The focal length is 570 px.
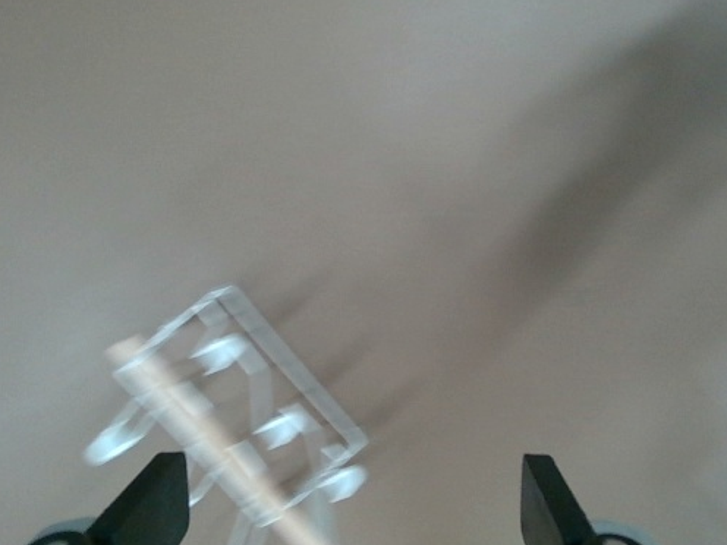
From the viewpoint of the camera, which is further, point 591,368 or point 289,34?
point 591,368

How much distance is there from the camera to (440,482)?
2.127 ft

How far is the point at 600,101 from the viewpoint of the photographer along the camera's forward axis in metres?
0.66

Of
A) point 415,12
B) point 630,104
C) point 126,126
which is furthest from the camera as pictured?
point 630,104

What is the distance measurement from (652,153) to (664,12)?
169 mm

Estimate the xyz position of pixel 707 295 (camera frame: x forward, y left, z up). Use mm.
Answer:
(689, -431, -28)

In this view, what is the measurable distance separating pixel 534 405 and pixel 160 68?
0.55 m

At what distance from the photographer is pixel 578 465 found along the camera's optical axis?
0.67 metres

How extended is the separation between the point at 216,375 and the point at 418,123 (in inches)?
13.69

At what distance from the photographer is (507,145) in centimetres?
64.1

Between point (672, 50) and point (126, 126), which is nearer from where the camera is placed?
point (126, 126)

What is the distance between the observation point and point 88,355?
0.59 m

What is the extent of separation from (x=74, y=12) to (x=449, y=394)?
1.821 feet

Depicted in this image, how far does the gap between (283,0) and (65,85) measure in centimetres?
23.4

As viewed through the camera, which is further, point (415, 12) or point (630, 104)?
point (630, 104)

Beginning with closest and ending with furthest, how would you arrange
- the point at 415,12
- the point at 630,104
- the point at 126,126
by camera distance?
the point at 126,126 < the point at 415,12 < the point at 630,104

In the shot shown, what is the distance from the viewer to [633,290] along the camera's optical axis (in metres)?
0.67

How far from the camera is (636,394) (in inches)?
26.79

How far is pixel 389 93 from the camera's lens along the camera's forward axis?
618 millimetres

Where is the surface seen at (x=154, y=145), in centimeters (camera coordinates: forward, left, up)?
(58.5, 21.1, 12.9)

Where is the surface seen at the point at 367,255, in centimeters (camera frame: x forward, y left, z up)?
(62.3, -0.5, 1.8)

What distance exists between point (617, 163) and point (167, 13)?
20.62 inches

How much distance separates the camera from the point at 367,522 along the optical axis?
2.092 feet
